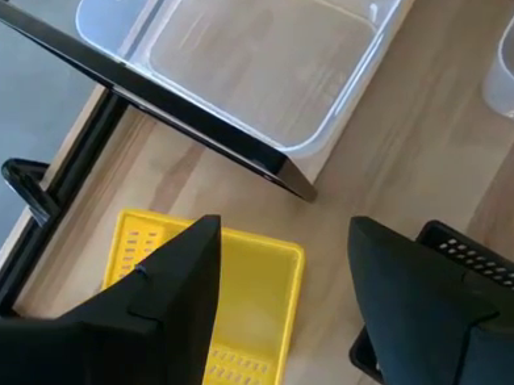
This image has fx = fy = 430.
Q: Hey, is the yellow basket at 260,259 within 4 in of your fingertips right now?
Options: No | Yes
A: No
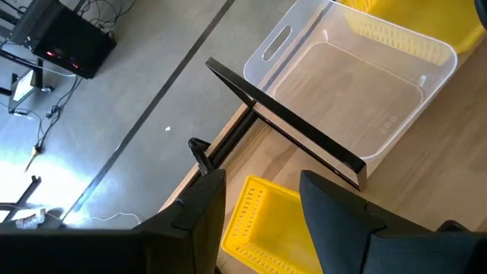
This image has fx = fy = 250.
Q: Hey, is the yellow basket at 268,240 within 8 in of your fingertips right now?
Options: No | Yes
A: No
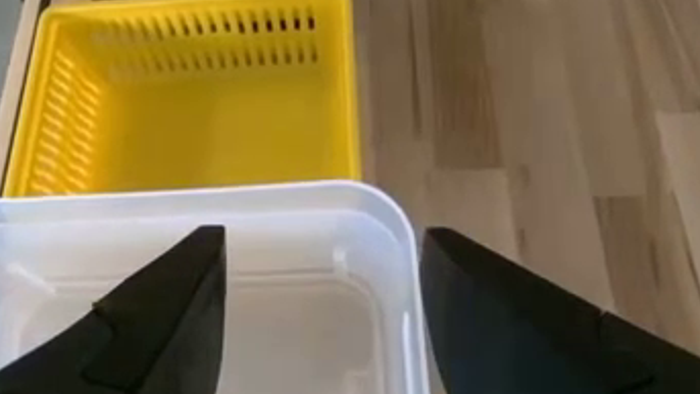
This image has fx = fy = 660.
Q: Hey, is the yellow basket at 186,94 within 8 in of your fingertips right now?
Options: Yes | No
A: No
